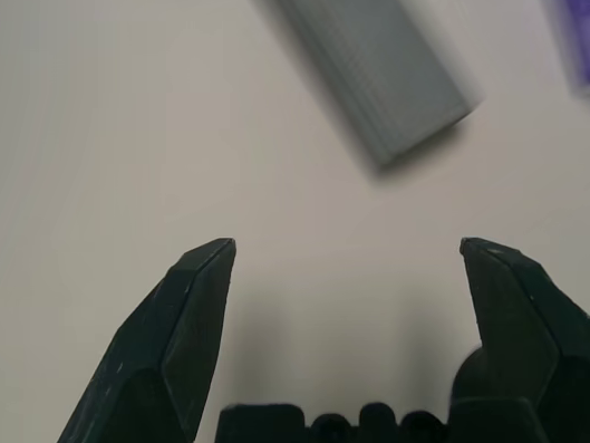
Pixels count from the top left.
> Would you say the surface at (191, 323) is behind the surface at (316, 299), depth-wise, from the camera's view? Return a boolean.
false
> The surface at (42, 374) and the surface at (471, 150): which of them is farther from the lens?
the surface at (471, 150)
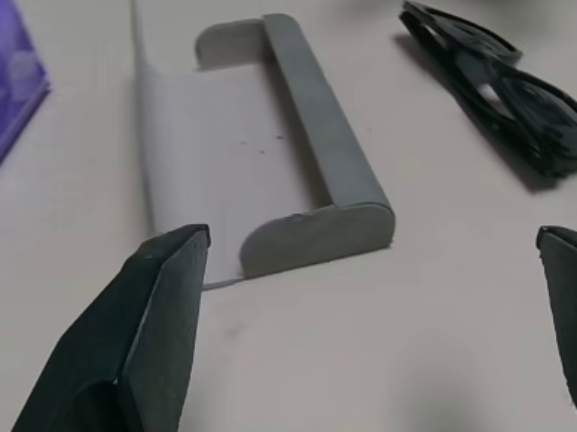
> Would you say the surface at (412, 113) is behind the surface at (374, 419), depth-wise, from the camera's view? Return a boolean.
true
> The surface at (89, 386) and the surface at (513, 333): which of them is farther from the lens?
the surface at (513, 333)
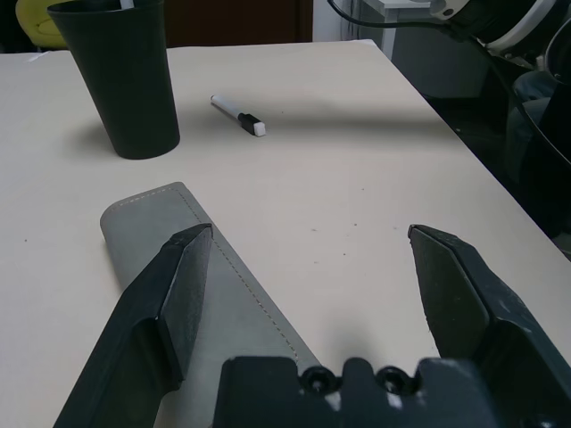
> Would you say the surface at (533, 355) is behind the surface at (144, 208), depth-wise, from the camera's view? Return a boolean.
false
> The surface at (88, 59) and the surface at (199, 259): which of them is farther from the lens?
the surface at (88, 59)
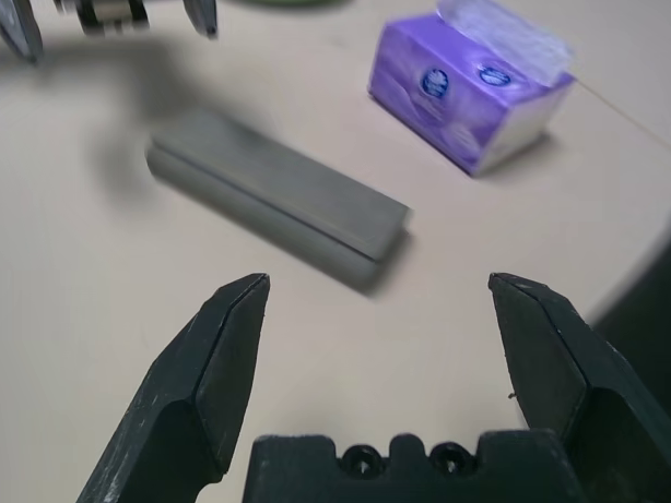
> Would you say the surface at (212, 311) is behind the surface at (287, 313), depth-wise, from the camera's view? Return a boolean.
false
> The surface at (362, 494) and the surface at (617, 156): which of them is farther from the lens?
the surface at (617, 156)
